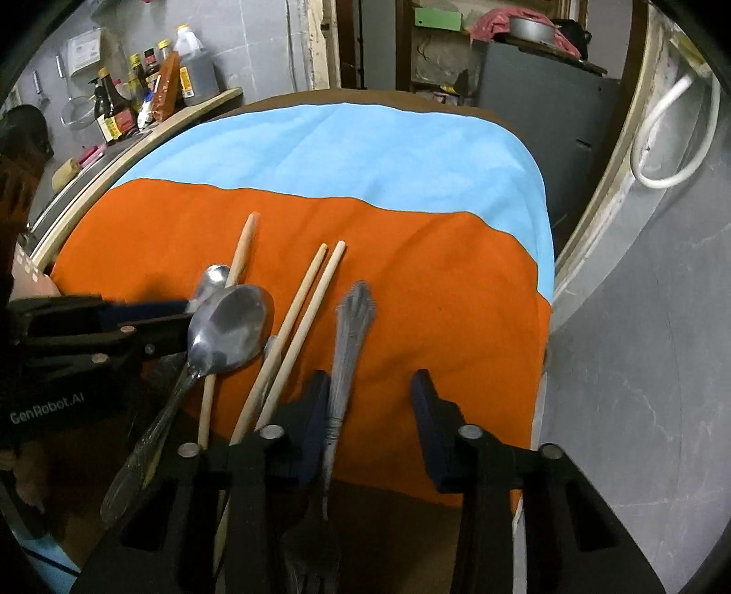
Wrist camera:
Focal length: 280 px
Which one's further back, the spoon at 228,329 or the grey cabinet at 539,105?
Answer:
The grey cabinet
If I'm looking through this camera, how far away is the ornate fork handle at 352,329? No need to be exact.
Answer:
128 millimeters
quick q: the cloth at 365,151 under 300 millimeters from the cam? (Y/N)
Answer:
Y
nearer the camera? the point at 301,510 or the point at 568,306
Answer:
The point at 301,510
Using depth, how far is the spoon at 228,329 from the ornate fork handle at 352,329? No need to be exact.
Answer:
58 millimeters
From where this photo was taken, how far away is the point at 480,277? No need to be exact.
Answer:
144 millimeters
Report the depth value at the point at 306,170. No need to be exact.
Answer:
198 millimeters
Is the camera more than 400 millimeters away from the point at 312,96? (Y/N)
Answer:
N
